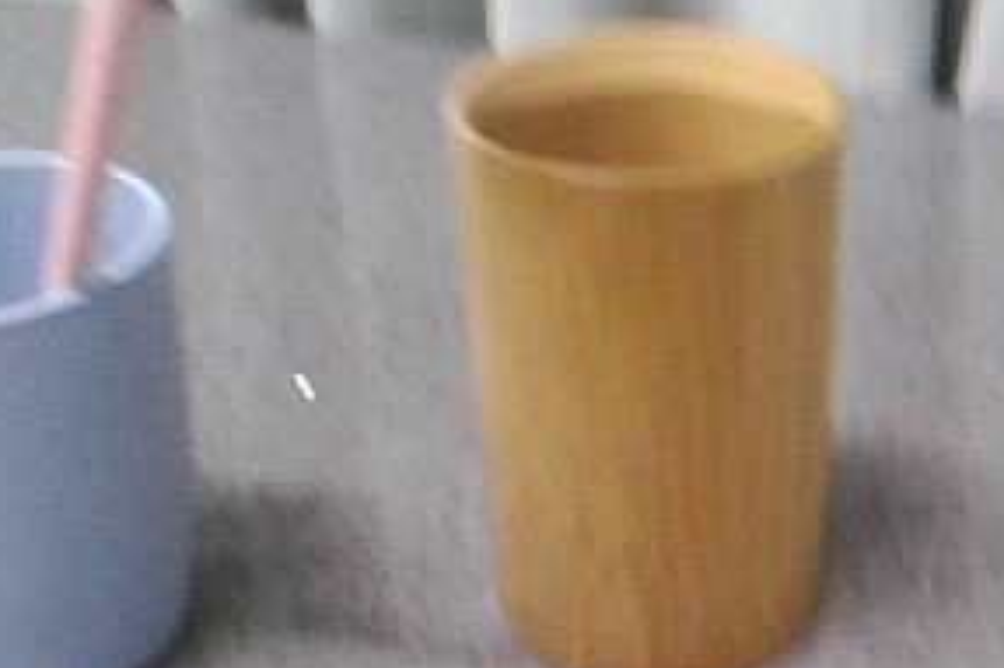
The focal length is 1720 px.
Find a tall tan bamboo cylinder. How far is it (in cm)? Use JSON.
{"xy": [627, 491], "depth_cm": 35.9}
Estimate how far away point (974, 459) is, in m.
0.478
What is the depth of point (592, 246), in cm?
32.9
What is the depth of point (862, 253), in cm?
58.1
